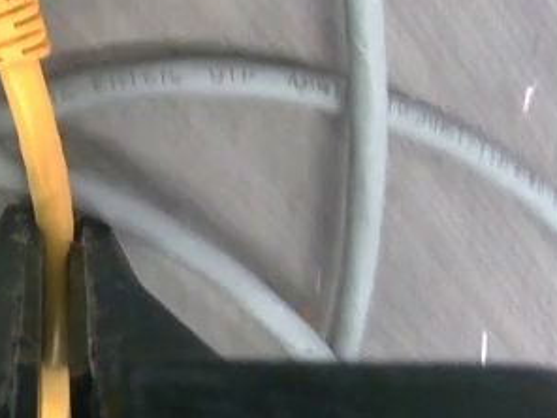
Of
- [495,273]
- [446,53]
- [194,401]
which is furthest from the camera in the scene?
[495,273]

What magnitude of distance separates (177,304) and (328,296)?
3.3cm

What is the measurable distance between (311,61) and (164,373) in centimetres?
12.5

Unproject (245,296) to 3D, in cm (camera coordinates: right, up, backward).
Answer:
(-0.7, -1.8, -17.3)

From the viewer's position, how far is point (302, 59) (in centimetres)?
15.4

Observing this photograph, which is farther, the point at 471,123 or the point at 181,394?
the point at 471,123

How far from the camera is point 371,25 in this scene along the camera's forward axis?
0.156 meters

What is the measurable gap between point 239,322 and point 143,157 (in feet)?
0.149

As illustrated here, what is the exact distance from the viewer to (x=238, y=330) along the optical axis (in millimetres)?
178

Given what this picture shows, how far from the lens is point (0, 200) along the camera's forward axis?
5.60 inches

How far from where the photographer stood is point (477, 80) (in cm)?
17.2

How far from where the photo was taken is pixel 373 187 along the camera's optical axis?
173 mm

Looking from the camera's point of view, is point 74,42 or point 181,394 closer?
point 181,394

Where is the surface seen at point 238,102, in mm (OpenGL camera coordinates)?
(-8, 20, -153)

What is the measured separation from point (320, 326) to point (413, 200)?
3.3 cm

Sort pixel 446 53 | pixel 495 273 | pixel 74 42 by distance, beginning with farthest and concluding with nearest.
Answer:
pixel 495 273 → pixel 446 53 → pixel 74 42

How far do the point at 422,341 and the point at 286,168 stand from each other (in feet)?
0.192

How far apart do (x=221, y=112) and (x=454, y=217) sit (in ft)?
0.196

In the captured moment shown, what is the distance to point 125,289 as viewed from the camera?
0.099 meters

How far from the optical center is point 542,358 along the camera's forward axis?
0.215 m

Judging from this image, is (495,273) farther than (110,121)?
Yes

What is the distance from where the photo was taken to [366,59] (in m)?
0.159

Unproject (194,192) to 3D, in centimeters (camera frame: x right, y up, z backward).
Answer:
(-1.6, 0.3, -15.8)
